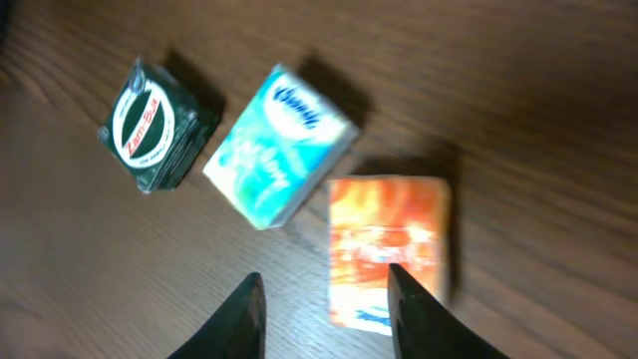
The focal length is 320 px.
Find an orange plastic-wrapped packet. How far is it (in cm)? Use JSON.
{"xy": [389, 208], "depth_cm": 14.7}
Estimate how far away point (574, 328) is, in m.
0.14
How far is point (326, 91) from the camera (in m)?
0.18
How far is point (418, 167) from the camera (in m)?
0.17
